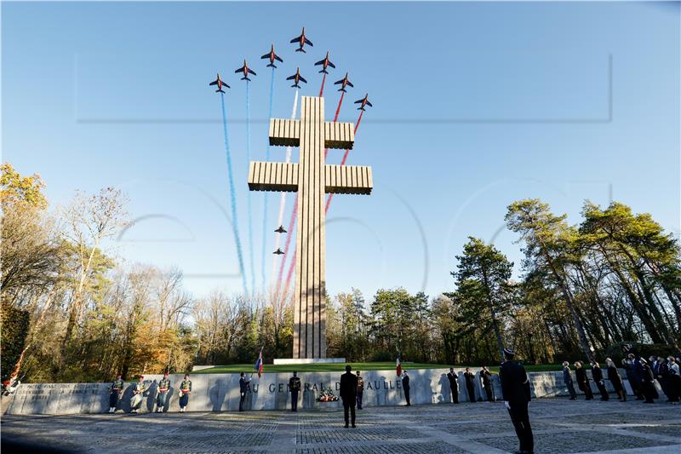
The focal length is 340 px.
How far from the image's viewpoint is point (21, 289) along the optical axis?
25625 millimetres

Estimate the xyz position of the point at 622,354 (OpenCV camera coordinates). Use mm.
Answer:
(23825, 10781, 28812)

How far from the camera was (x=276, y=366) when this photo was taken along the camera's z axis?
74.1ft

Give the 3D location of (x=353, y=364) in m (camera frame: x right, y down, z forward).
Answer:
(0.97, 10.05, 25.03)

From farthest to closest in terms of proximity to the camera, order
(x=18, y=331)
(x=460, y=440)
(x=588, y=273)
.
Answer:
(x=588, y=273), (x=18, y=331), (x=460, y=440)

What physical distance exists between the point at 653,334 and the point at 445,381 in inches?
963

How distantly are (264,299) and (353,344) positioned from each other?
56.1 feet

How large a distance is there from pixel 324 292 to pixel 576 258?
77.0 feet

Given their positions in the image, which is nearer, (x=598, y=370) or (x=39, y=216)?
(x=598, y=370)

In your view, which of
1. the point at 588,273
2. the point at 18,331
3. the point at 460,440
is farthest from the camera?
the point at 588,273

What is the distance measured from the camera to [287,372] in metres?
18.6

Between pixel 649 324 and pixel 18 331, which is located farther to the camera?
pixel 649 324

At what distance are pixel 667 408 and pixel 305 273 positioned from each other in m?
20.9

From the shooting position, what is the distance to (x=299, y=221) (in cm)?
2786

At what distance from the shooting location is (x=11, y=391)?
16.2m

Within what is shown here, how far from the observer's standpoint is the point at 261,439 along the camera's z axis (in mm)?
8273

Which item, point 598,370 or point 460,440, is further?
point 598,370

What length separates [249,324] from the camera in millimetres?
53844

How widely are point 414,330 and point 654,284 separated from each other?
3632 centimetres

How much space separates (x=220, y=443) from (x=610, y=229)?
35.8 metres

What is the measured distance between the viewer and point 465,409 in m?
14.5

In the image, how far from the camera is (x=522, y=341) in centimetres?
5144

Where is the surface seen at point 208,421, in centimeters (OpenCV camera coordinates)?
(-472, 693, 1218)
